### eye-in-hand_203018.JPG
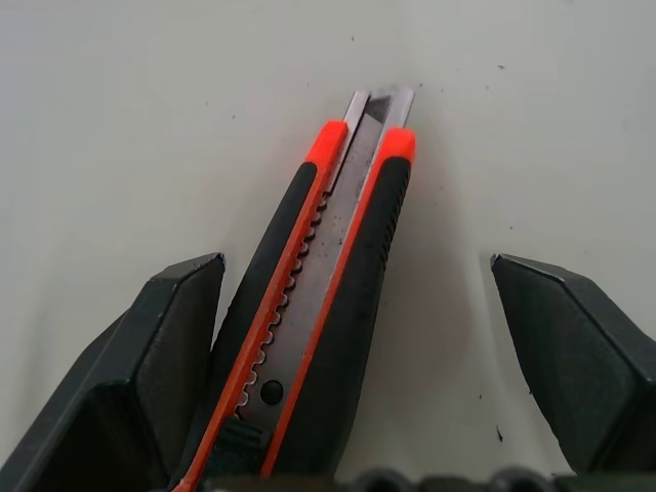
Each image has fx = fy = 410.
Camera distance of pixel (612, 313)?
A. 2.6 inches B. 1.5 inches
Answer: A.
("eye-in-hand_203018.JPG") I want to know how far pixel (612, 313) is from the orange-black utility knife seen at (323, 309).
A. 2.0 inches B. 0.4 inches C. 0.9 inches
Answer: A.
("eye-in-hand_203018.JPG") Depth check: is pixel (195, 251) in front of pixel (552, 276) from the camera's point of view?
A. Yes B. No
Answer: B.
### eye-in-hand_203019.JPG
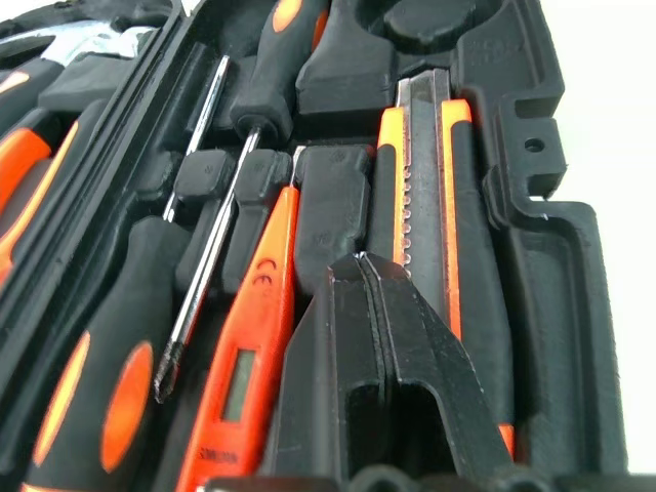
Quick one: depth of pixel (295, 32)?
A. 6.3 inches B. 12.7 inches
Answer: A.
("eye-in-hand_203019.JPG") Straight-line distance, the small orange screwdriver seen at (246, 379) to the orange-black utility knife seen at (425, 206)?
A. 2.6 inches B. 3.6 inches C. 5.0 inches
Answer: A.
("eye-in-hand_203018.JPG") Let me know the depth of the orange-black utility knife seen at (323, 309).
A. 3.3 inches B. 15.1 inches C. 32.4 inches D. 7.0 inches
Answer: A.
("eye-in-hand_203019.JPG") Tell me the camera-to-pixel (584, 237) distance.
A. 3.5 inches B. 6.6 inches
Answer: A.
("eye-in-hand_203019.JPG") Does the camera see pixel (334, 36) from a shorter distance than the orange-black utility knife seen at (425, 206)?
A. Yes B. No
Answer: B.
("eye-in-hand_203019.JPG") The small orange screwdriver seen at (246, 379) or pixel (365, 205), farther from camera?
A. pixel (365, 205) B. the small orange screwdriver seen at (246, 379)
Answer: A.
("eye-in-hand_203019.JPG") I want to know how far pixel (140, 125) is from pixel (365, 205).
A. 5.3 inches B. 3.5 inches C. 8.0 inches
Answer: B.
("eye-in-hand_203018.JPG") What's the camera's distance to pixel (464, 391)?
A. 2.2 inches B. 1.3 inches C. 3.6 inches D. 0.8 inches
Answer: C.
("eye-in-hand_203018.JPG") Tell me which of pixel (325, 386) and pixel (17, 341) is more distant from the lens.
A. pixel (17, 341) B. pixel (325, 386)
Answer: A.
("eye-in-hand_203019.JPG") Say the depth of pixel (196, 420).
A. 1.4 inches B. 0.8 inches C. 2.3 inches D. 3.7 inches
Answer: D.
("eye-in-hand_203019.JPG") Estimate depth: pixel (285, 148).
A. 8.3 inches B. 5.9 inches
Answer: B.
